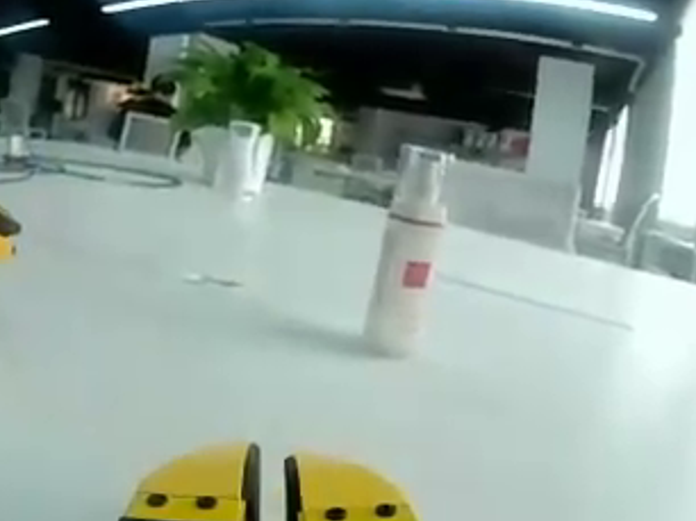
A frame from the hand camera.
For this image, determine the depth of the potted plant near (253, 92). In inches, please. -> About 34.4 in.
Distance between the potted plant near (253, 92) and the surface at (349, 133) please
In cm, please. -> About 437.7 cm.
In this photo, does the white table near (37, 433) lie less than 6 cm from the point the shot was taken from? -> No.
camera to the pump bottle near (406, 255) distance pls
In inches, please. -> About 11.0 in.
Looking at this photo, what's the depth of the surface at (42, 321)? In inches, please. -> About 8.6 in.
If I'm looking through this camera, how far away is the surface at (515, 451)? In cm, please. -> About 19.9 cm.
